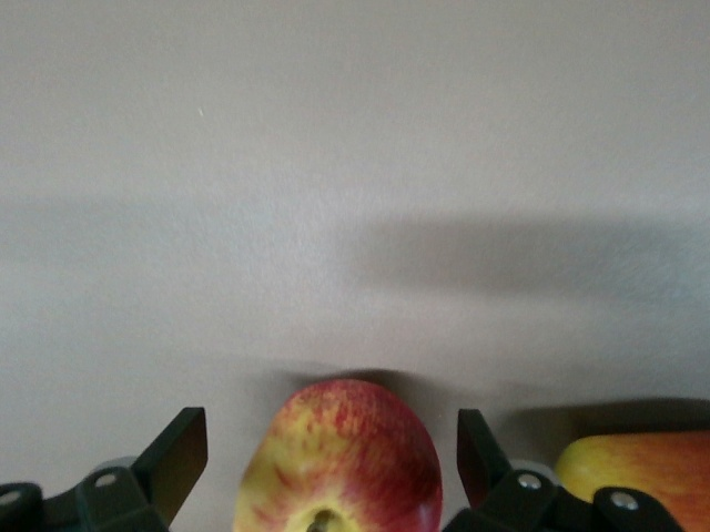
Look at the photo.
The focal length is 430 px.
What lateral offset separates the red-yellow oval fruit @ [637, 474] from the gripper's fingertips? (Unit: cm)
The arm's lateral step to align the jaws with the red-yellow oval fruit @ [637, 474] is 9.8cm to the right.
